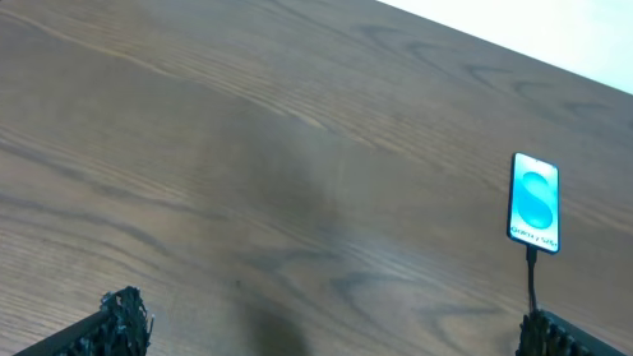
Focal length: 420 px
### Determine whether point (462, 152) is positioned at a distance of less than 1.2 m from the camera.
yes

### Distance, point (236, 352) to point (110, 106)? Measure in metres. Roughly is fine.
about 0.36 m

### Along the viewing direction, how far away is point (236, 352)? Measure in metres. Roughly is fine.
about 0.42 m

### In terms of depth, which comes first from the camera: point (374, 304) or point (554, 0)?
point (374, 304)

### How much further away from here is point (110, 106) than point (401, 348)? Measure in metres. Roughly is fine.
about 0.10 m

